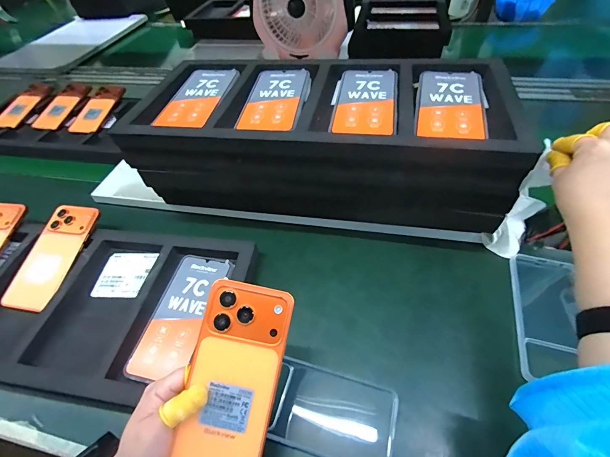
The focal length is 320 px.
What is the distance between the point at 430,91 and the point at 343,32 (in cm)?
45.2

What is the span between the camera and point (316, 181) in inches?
15.66

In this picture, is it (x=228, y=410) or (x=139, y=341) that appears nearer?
(x=228, y=410)

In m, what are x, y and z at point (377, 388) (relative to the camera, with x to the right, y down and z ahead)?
(0.078, 0.173, 0.344)

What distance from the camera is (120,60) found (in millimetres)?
1127

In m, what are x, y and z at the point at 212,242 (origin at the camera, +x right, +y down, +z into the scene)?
(-0.138, 0.020, 0.475)

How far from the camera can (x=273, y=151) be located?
368mm

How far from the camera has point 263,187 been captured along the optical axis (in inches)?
16.57

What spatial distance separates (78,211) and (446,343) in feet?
1.810

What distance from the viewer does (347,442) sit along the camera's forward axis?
1.061 feet

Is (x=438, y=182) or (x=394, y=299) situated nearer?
(x=438, y=182)

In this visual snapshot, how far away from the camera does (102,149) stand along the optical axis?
0.663m

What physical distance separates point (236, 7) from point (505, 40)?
0.906 metres

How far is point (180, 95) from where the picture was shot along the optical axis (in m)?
0.467

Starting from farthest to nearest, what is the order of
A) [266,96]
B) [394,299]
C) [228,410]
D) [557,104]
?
[557,104] → [266,96] → [394,299] → [228,410]

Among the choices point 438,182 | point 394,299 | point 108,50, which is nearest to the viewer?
point 438,182

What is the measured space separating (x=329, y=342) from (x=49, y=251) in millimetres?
434

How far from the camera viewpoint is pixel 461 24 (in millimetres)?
1027

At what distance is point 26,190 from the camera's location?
634 millimetres

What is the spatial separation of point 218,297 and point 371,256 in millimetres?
238

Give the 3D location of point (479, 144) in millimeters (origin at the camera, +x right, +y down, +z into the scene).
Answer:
(179, -86, 329)

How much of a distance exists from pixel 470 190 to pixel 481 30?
100.1cm

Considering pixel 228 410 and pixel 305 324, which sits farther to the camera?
pixel 305 324
